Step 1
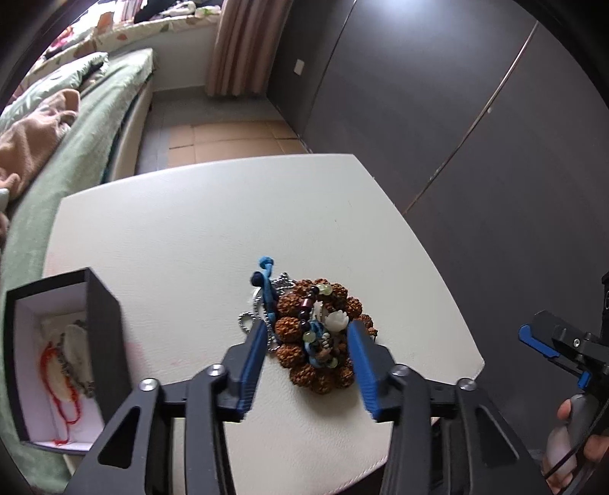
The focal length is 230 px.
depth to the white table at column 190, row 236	19.9 cm
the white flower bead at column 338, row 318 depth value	17.5 cm
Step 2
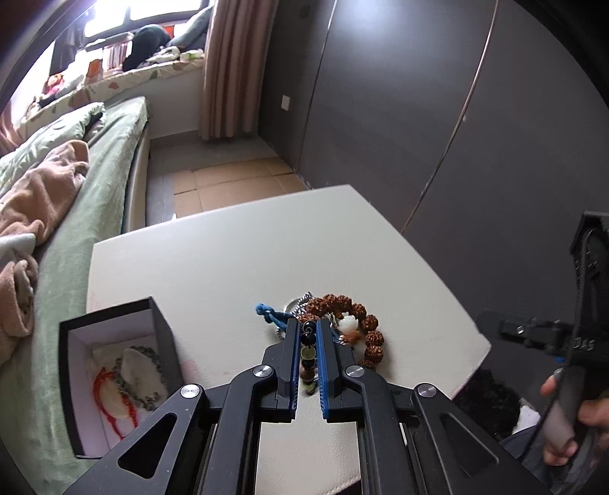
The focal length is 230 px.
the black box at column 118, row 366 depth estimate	14.5 cm
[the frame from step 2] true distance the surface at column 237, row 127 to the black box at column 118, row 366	171.4 cm
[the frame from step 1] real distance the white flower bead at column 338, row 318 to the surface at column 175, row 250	15.4 cm
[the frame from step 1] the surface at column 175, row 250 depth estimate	18.7 cm
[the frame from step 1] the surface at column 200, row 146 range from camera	93.4 cm
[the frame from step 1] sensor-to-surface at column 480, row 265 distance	49.0 cm
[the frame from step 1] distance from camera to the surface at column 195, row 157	88.7 cm
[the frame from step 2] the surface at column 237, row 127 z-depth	143.5 cm
